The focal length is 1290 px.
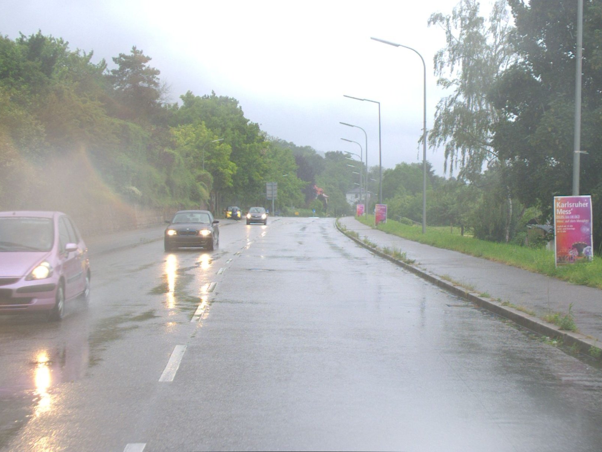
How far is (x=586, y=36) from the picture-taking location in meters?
43.7

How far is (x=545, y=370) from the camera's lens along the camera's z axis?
1273 centimetres

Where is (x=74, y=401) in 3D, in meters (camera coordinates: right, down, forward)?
(-1.78, 1.37, 10.12)

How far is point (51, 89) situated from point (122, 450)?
131ft

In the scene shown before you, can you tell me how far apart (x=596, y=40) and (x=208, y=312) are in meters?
25.6

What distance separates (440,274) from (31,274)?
13.0m

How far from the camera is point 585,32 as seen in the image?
4366 centimetres

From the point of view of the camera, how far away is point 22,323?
17.4 meters

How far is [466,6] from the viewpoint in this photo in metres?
76.3

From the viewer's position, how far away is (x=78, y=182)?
179ft

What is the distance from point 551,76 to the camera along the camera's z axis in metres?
46.3

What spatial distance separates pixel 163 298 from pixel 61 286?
4.08 metres

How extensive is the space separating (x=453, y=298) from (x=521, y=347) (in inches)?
316

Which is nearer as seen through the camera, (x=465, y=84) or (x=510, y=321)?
(x=510, y=321)

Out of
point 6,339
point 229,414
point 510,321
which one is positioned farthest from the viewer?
point 510,321

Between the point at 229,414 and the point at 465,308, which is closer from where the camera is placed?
the point at 229,414

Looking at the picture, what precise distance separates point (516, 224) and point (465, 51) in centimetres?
1058

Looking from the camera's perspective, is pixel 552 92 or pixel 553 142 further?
pixel 552 92

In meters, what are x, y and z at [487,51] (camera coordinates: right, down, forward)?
(10.75, -9.99, 74.65)

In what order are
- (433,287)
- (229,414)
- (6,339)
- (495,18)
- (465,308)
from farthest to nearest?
(495,18) > (433,287) > (465,308) > (6,339) > (229,414)

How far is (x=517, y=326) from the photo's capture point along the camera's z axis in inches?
708

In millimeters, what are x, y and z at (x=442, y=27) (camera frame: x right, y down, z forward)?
(8216, -11428, 74924)

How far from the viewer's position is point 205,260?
148 ft
